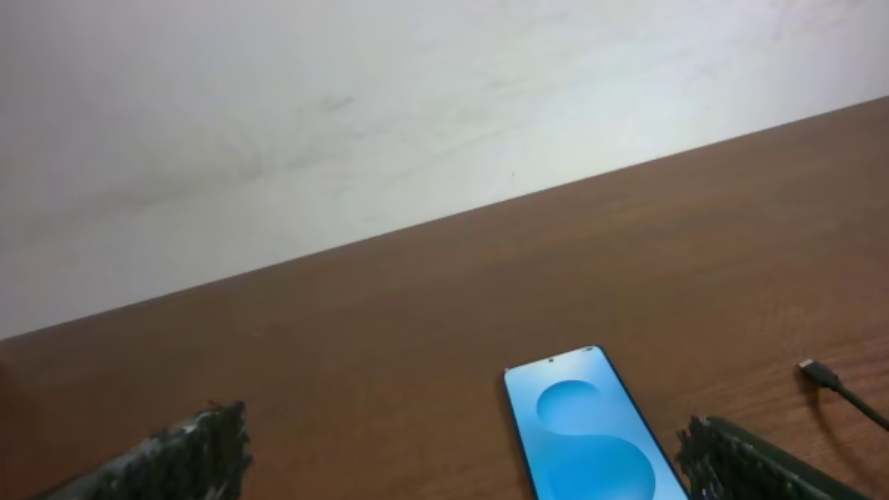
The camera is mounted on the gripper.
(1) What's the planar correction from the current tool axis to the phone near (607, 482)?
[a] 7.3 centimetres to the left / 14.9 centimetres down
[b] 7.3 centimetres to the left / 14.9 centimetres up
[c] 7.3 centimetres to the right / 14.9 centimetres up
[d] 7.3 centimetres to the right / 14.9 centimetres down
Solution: [d] 7.3 centimetres to the right / 14.9 centimetres down
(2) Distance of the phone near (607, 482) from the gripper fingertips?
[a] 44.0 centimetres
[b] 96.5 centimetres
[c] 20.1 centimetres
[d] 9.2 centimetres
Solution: [c] 20.1 centimetres
